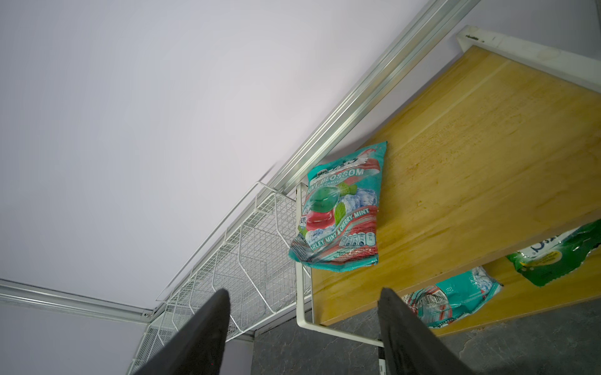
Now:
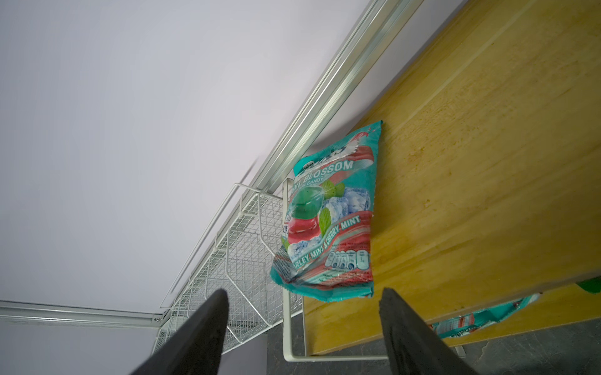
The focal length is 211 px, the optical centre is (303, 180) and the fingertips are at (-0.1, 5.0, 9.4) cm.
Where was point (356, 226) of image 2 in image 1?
[366, 215]
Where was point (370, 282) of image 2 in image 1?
[375, 254]
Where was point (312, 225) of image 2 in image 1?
[327, 217]
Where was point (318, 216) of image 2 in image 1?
[334, 209]
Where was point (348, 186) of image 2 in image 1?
[360, 187]
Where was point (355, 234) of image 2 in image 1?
[365, 221]
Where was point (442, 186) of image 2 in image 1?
[430, 191]
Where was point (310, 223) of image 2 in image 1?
[326, 215]
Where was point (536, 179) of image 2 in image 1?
[492, 187]
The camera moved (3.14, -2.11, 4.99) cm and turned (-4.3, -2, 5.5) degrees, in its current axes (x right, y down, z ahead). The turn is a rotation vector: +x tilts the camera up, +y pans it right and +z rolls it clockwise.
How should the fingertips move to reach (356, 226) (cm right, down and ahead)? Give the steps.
In image 1: (366, 215)
Lens distortion: small
Corrected for the turn = (366, 215) rotated by (4.3, 2, -5.5) degrees = (376, 193)
Shift in y = 193 − 226 = -33 px
Pixels from centre = 193 − 180 = 13 px
Depth = (focal length × move down − pixels from centre × move ahead) ÷ shift = (211 × (-2.11) − 13 × 4.99) ÷ (-33) = (-445.21 − 64.87) ÷ (-33) = -510.08 ÷ (-33) = 15.5 cm
Right of the camera ≈ 3.8 cm
Down from the camera ≈ 3.2 cm
From the fingertips = (right, down, depth) − fingertips = (3.8, 3.2, 15.5) − (-0.1, 5.0, 9.4) = (3.9, -1.8, 6.1) cm
Between the fingers? no
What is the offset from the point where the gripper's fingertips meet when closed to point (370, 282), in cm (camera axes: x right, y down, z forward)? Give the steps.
In image 1: (375, 254)
Lens distortion: small
Corrected for the turn = (375, 254) rotated by (4.3, 2, -5.5) degrees = (388, 230)
Shift in y = 230 − 282 = -52 px
Pixels from centre = 230 − 180 = 50 px
Depth = (focal length × move down − pixels from centre × move ahead) ÷ shift = (211 × (-2.11) − 50 × 4.99) ÷ (-52) = (-445.21 − 249.5) ÷ (-52) = -694.71 ÷ (-52) = 13.4 cm
Right of the camera ≈ 4.2 cm
Down from the camera ≈ 6.1 cm
From the fingertips = (right, down, depth) − fingertips = (4.2, 6.1, 13.4) − (-0.1, 5.0, 9.4) = (4.3, 1.1, 4.0) cm
Between the fingers? no
